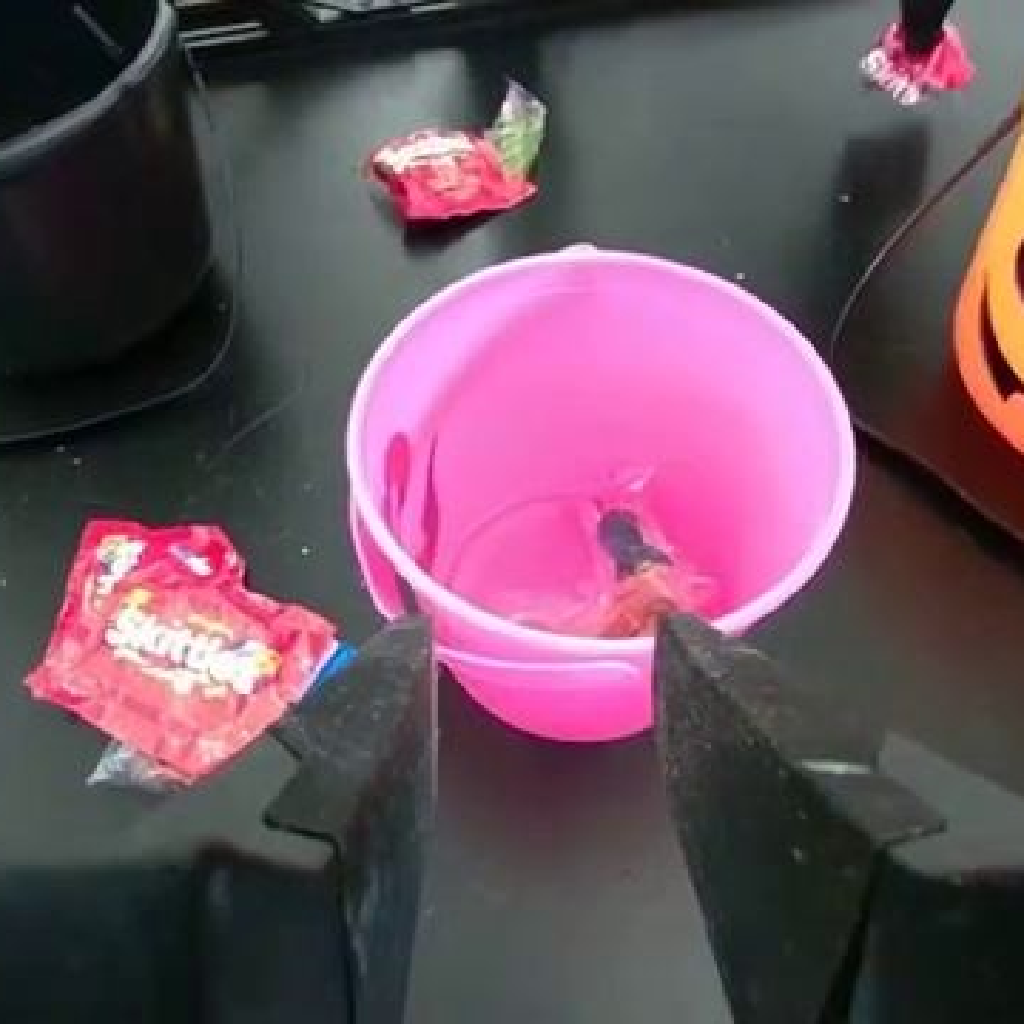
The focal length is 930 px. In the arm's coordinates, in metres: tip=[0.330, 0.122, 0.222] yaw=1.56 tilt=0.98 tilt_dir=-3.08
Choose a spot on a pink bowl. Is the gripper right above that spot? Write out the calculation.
Pink bowl: at (601, 513)
Spot straight below the gripper: (568, 972)
Gap right in the picture ≈ 0.024 m
Gap up in the picture ≈ 0.167 m
Picture right, in the arm's axes = (cos(yaw), sin(yaw)) = (cos(1.56), sin(1.56)) = (0.011, 1.000)
Picture up, in the arm's axes = (-sin(yaw), cos(yaw)) = (-1.000, 0.011)
Move = gap right * picture right + gap up * picture up = 0.024 * (0.011, 1.000) + 0.167 * (-1.000, 0.011) = (-0.167, 0.026) m
Goal = tip + move = (0.330, 0.122) + (-0.167, 0.026) = (0.163, 0.148) m
Length of the move = sqrt((-0.167)^2 + 0.026^2) = 0.169 m
Lined up (within 0.02 m)? 0.169 >= 0.02, so no
